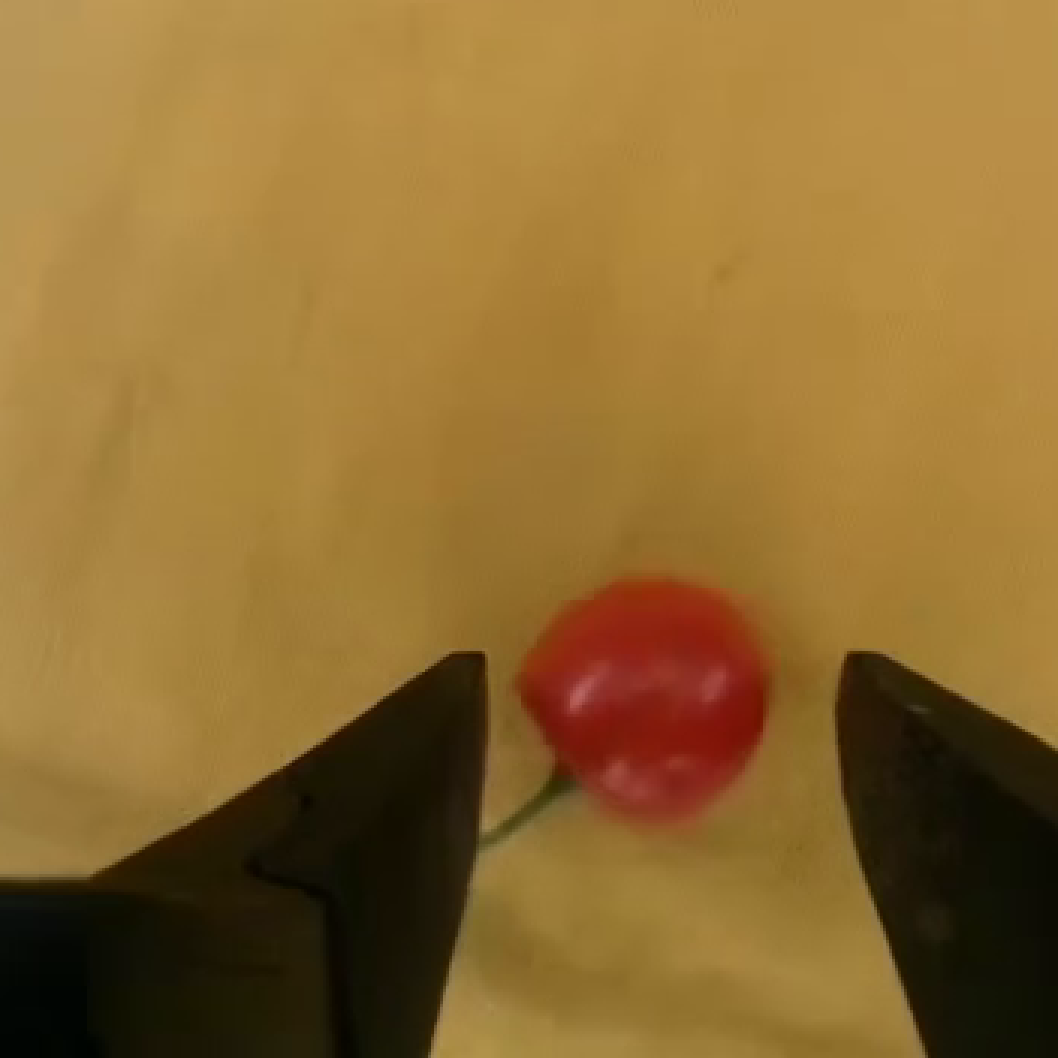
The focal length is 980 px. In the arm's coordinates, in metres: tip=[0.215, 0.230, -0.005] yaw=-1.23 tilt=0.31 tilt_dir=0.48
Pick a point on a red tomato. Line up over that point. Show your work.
Red tomato: pixel (646, 676)
Spot straight below the gripper: (668, 697)
Gap right in the picture ≈ -0.002 m
Gap up in the picture ≈ 0.005 m
Picture right, in the arm's axes = (cos(yaw), sin(yaw)) = (cos(-1.23), sin(-1.23)) = (0.334, -0.942)
Picture up, in the arm's axes = (-sin(yaw), cos(yaw)) = (0.942, 0.334)
Move = gap right × picture right + gap up × picture up = -0.002 × (0.334, -0.942) + 0.005 × (0.942, 0.334) = (0.004, 0.004) m
Target = tip + move = (0.215, 0.230) + (0.004, 0.004) = (0.219, 0.234) m
Distance to move = √(0.004² + 0.004²) = 0.006 m
Lined up before the move (within 0.02 m)? 0.006 < 0.02, so yes
